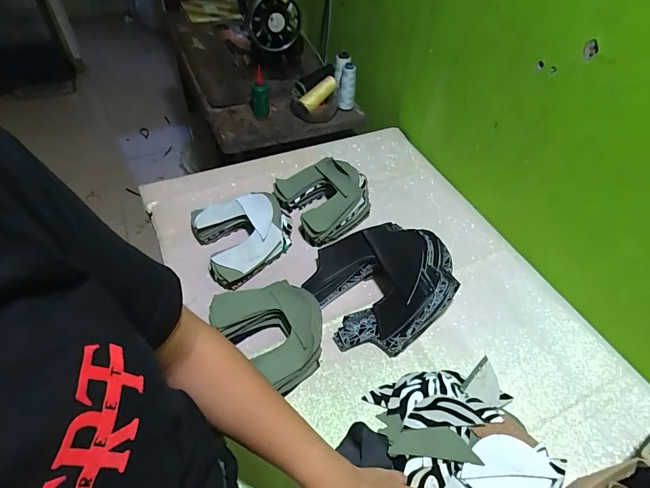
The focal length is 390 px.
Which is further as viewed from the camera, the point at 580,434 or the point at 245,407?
the point at 580,434

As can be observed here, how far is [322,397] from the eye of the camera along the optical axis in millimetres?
534

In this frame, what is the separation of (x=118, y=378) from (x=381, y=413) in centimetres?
41.7

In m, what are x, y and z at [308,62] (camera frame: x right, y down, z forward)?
(-0.048, -0.534, 1.133)

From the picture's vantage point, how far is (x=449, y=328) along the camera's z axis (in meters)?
0.62

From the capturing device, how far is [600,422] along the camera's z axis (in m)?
0.53

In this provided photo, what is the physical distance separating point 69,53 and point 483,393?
2.58 metres

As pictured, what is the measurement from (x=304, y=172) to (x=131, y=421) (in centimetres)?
63.2

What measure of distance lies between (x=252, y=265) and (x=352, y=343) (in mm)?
204

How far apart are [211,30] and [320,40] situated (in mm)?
387

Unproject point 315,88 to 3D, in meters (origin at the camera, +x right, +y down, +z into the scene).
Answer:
(-0.024, -0.375, 0.932)

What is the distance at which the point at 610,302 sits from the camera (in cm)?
60.4

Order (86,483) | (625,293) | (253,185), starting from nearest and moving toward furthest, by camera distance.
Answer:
(86,483) → (625,293) → (253,185)

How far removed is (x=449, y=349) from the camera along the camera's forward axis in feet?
1.93

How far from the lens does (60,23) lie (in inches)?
80.49

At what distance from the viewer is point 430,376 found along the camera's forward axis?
0.55m

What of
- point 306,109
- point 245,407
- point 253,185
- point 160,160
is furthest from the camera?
point 160,160

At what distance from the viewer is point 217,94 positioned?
3.308 feet

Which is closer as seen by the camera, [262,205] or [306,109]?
[262,205]

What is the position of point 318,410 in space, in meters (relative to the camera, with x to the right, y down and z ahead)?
(-0.009, 0.226, 0.523)

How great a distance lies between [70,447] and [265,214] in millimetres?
520

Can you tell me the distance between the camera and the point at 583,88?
549mm

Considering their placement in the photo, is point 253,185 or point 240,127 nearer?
point 253,185
